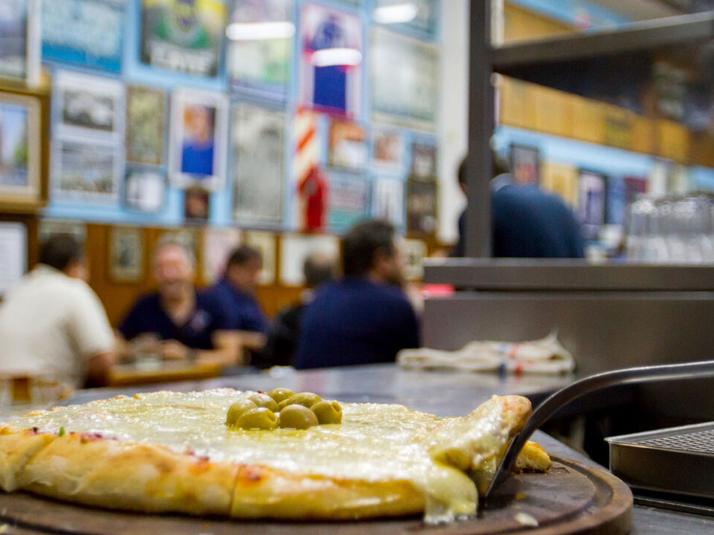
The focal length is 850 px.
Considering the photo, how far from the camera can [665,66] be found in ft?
8.68

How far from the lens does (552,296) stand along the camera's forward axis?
2386mm

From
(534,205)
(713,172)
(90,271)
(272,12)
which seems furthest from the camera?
(272,12)

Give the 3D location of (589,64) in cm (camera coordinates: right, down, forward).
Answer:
(71, -62, 261)

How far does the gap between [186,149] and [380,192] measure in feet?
7.05

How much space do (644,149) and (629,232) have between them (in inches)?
62.5

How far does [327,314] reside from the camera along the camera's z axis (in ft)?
11.7

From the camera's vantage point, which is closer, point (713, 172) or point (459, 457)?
point (459, 457)

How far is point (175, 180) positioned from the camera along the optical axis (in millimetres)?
6271

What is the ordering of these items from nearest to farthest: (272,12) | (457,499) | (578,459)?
(457,499) < (578,459) < (272,12)

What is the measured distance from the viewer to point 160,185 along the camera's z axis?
617cm

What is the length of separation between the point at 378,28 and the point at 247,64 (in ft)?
5.54

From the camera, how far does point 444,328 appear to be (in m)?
2.59

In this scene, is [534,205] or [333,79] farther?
[333,79]

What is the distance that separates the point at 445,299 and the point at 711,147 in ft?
7.09

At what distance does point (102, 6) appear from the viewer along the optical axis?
5.75 m

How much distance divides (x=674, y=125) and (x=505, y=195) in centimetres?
106

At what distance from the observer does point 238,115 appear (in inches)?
263

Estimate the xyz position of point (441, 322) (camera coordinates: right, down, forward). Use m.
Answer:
(0.26, 0.17, 2.60)

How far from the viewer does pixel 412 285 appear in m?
7.72

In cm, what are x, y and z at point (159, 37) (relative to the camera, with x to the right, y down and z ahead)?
(-143, -166, 613)

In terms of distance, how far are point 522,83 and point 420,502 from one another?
2.40 m

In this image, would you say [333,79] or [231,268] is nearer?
[231,268]
